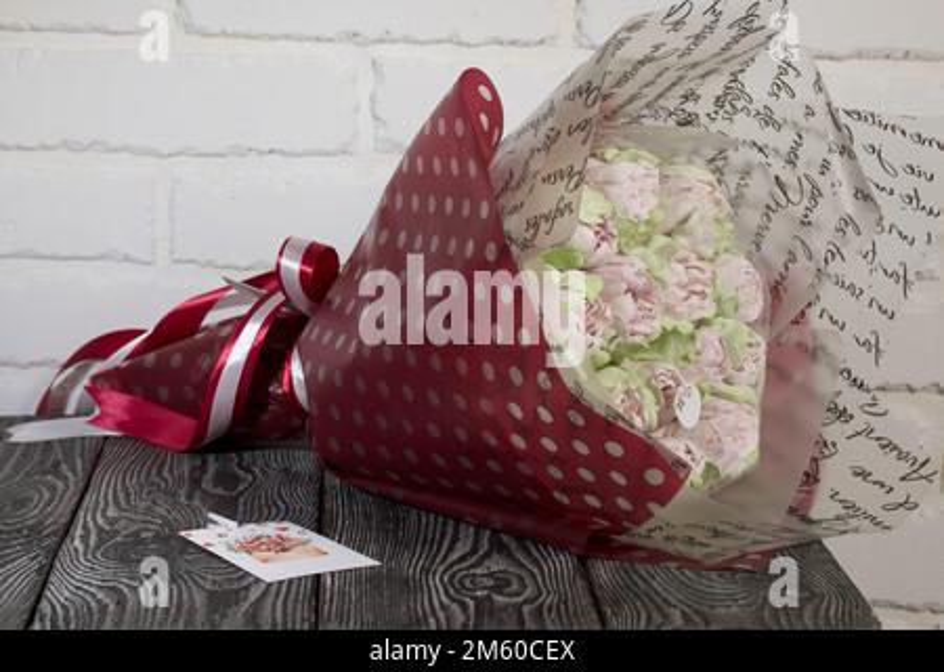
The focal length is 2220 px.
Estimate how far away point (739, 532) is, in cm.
128.3
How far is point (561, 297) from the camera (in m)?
1.25
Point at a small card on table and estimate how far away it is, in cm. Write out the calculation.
Position in the image: (275, 549)
Endpoints: (181, 534), (378, 563)
Apparent span = sqrt((378 - 181)^2 + (563 - 534)^2) = 199 px
Physical span ≈ 11.9 cm
Depth = focal length * physical span / apparent span = 2220 * 11.9 / 199 = 132.8 cm
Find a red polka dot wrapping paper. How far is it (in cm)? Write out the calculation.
Position in the image: (468, 389)
Endpoints: (389, 187), (544, 540)
Apparent span = sqrt((544 - 389)^2 + (540 - 187)^2) = 386 px
Physical span ≈ 22.9 cm
Depth = focal length * physical span / apparent span = 2220 * 22.9 / 386 = 131.7 cm
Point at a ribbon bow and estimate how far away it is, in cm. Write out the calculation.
Position in the image: (194, 360)
Endpoints: (9, 439), (336, 276)
Apparent span = sqrt((336 - 9)^2 + (439 - 276)^2) = 365 px
Physical span ≈ 25.5 cm
Depth = focal length * physical span / apparent span = 2220 * 25.5 / 365 = 155.1 cm
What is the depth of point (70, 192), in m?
1.70
